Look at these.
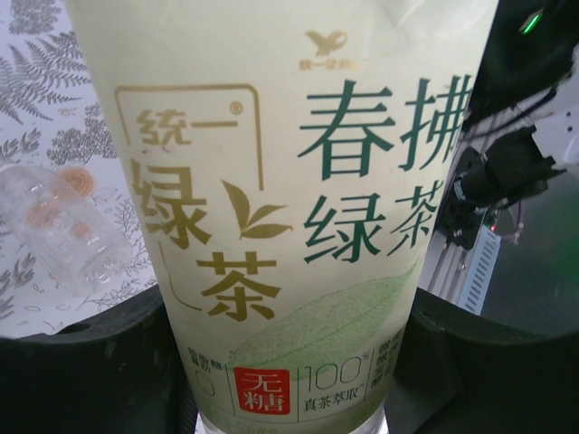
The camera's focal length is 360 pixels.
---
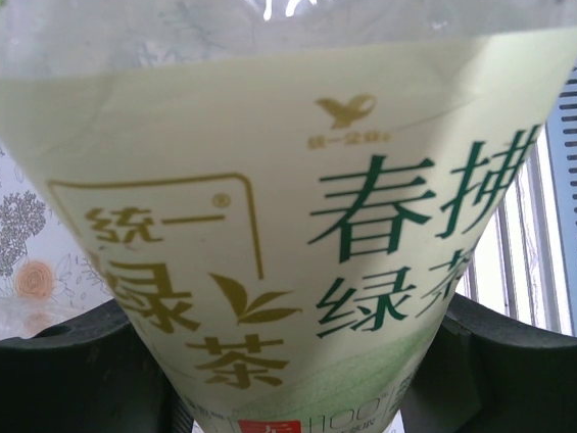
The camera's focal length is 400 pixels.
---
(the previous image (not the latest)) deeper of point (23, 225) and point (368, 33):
Point (23, 225)
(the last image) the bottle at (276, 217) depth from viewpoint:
5 centimeters
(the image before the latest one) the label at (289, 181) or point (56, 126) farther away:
Point (56, 126)
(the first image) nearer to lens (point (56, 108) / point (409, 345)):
Point (409, 345)
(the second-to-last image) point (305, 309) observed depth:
6 centimeters
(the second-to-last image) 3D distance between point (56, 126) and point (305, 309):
44 centimeters
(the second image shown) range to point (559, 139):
33 centimeters
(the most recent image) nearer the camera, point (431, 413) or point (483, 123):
Point (483, 123)
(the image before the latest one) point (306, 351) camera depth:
7 centimeters
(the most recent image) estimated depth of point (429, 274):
6 centimeters
